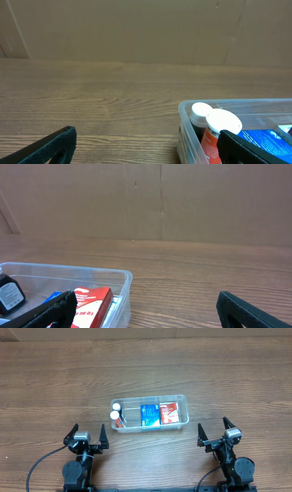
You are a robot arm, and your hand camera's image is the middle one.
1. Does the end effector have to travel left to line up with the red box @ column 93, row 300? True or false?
true
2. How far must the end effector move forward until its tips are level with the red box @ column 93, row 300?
116mm
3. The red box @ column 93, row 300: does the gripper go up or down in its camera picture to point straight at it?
down
